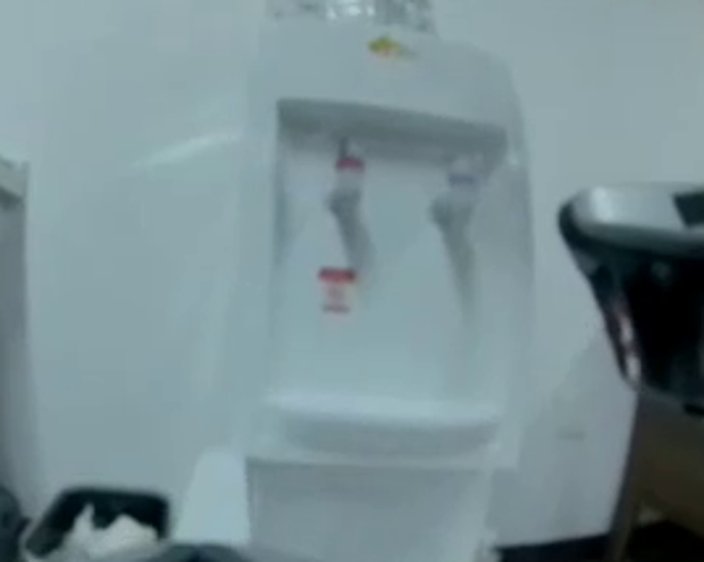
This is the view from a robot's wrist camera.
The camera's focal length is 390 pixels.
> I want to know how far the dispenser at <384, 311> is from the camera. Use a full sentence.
The range from the camera to the dispenser at <384, 311> is 42.2 centimeters.
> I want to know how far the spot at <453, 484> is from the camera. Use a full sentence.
The range from the camera to the spot at <453, 484> is 43.5 centimeters.
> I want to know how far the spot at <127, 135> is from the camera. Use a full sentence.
The range from the camera to the spot at <127, 135> is 66.3 centimeters.
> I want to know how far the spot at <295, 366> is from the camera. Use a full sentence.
The range from the camera to the spot at <295, 366> is 38.4 centimeters.
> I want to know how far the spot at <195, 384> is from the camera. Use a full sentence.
The range from the camera to the spot at <195, 384> is 64.7 centimeters.
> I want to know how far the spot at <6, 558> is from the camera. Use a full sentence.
The range from the camera to the spot at <6, 558> is 24.8 centimeters.
